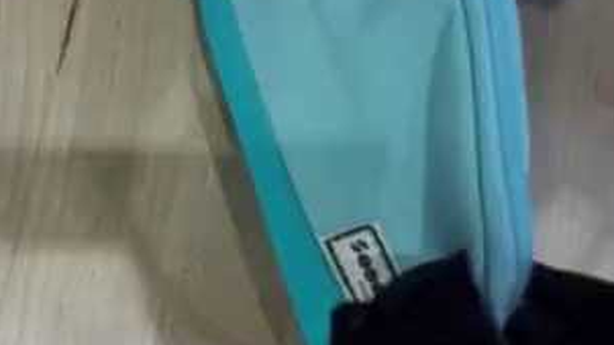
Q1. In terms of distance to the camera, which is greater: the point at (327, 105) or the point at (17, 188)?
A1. Measured from the camera, the farther of the point at (327, 105) and the point at (17, 188) is the point at (17, 188).

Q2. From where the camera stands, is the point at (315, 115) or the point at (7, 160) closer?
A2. From the camera's viewpoint, the closer of the point at (315, 115) and the point at (7, 160) is the point at (315, 115).

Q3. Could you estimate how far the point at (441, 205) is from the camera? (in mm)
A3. The point at (441, 205) has a depth from the camera of 192 mm.

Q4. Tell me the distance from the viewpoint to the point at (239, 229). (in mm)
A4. The photo places the point at (239, 229) at a depth of 257 mm.

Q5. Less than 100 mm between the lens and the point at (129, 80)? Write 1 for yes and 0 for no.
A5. 0

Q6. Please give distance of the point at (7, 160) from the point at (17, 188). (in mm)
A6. The distance of the point at (7, 160) from the point at (17, 188) is about 10 mm.

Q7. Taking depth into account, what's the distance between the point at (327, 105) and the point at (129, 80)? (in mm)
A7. A string stretched from the point at (327, 105) to the point at (129, 80) would measure 82 mm.

